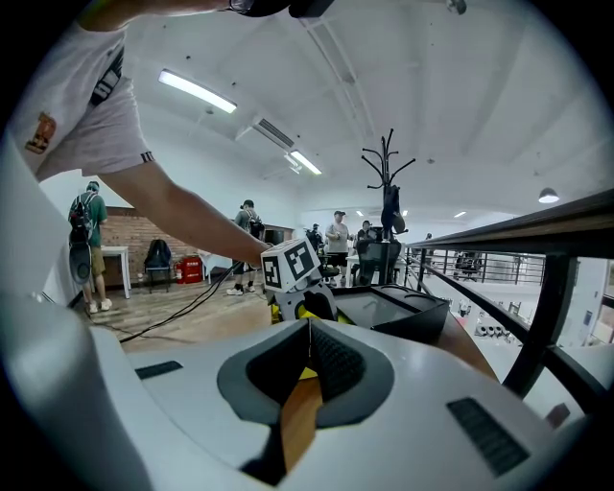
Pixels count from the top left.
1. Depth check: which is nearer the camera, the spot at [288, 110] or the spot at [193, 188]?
the spot at [288, 110]
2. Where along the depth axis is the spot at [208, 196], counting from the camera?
2.38 meters
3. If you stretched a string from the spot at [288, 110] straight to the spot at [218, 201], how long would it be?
2.06 meters
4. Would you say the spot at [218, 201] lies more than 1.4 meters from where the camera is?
yes
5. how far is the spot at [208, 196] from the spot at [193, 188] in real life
0.32 meters
